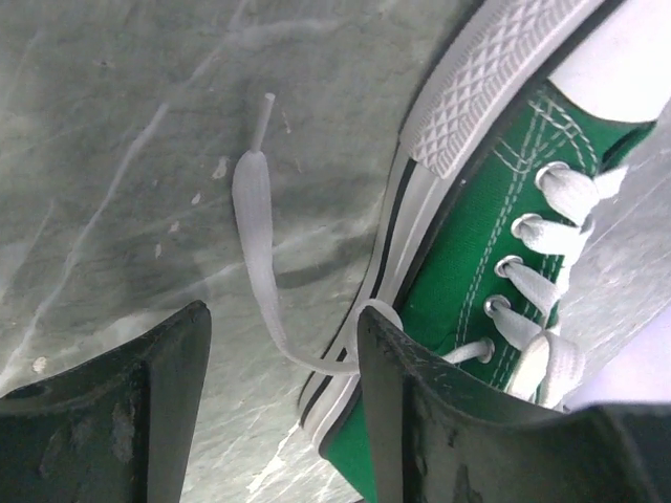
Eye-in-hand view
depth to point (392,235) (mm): 163
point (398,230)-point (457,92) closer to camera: point (457,92)
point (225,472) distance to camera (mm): 245
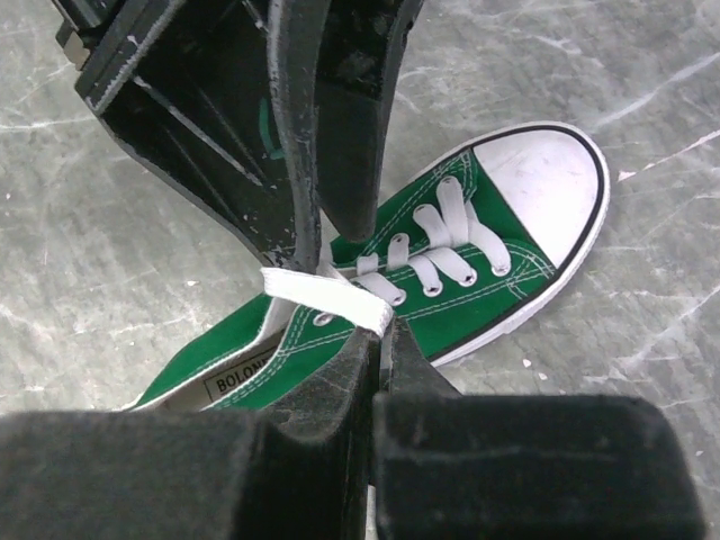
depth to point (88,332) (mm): 299
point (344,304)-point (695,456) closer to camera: point (344,304)
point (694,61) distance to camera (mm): 258
